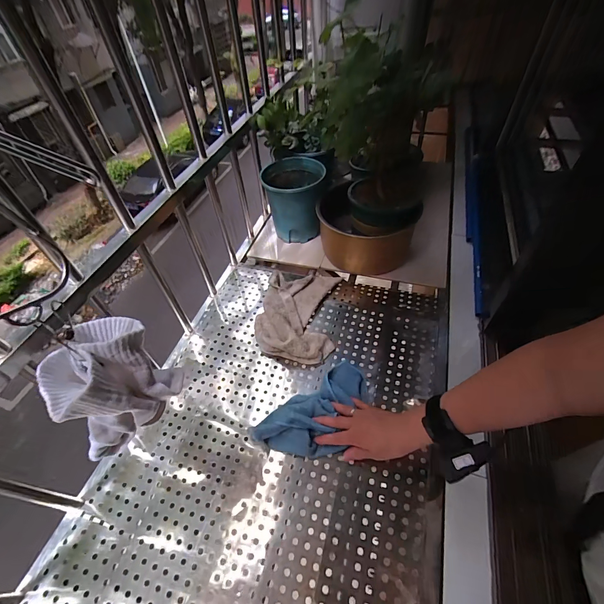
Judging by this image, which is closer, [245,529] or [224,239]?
[245,529]

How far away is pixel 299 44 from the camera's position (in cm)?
94.8

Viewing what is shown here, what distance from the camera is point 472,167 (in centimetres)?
105.9

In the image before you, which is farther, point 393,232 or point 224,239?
point 224,239

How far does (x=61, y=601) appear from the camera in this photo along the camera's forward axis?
418 mm

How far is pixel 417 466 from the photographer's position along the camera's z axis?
1.646 ft

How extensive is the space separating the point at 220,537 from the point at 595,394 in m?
0.50

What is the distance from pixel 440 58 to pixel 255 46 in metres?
0.76

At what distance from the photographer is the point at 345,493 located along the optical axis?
48.5cm

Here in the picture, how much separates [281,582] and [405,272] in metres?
0.62

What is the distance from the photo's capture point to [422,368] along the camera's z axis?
24.06 inches

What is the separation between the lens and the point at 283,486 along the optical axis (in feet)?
1.63

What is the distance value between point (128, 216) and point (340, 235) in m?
0.40

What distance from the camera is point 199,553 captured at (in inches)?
17.63

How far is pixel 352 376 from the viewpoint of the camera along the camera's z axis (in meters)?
0.60

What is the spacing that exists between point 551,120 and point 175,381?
1.77 metres

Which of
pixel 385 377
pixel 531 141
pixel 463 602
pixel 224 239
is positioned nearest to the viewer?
pixel 463 602

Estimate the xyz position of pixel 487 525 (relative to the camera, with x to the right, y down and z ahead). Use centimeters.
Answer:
(26.4, 32.1, 45.6)

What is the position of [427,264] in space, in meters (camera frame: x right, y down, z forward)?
(0.300, -0.088, 0.761)

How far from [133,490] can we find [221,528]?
0.16 meters

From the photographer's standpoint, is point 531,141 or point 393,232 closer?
point 393,232

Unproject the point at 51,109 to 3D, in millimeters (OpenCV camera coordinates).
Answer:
(-285, -218, 353)

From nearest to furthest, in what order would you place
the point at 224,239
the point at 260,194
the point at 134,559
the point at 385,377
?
the point at 134,559 → the point at 385,377 → the point at 224,239 → the point at 260,194
